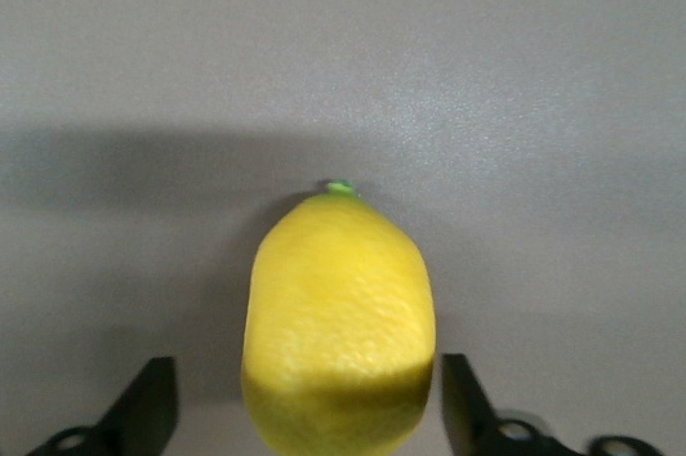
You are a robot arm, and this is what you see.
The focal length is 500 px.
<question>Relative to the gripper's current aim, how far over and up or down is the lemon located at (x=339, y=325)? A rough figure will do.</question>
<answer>right by 0.01m; up by 0.03m</answer>
